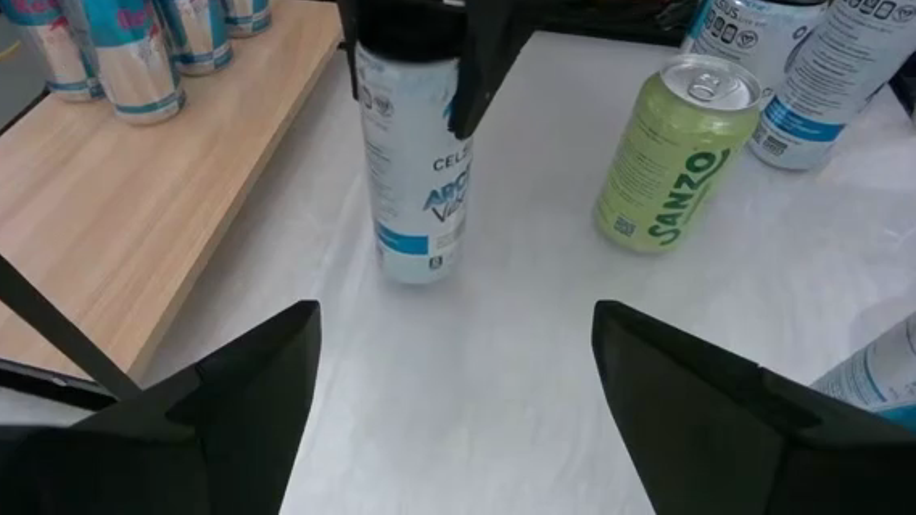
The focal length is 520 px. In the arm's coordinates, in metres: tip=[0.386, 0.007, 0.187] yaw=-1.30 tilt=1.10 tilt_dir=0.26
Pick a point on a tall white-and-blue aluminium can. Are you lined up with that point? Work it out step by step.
Tall white-and-blue aluminium can: pixel (412, 161)
Spot straight below the gripper: below the picture
Gap right in the picture ≈ -0.005 m
Gap up in the picture ≈ 0.139 m
Picture right, in the arm's axes = (cos(yaw), sin(yaw)) = (cos(-1.30), sin(-1.30)) = (0.267, -0.964)
Picture up, in the arm's axes = (-sin(yaw), cos(yaw)) = (0.964, 0.267)
Move = gap right · picture right + gap up · picture up = -0.005 · (0.267, -0.964) + 0.139 · (0.964, 0.267) = (0.133, 0.042) m
New position = tip + move = (0.386, 0.007) + (0.133, 0.042) = (0.519, 0.049) m
Distance to move = √(0.133² + 0.042²) = 0.139 m
Lined up (within 0.02 m)? 0.139 ≥ 0.02, so no
